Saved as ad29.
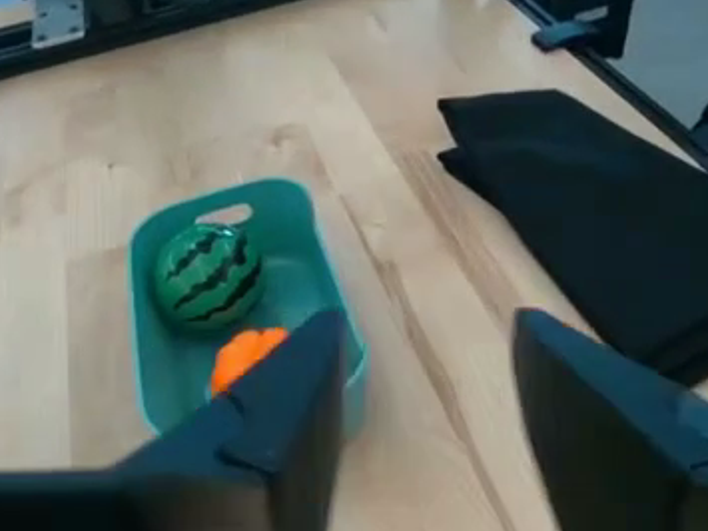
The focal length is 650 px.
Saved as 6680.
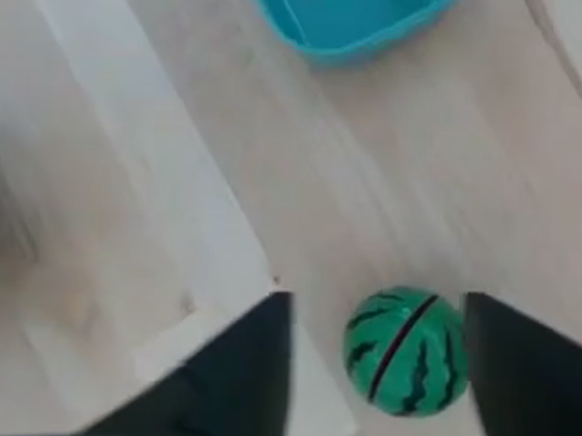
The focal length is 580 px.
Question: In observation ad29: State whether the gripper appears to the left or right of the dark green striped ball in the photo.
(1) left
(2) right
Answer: 2

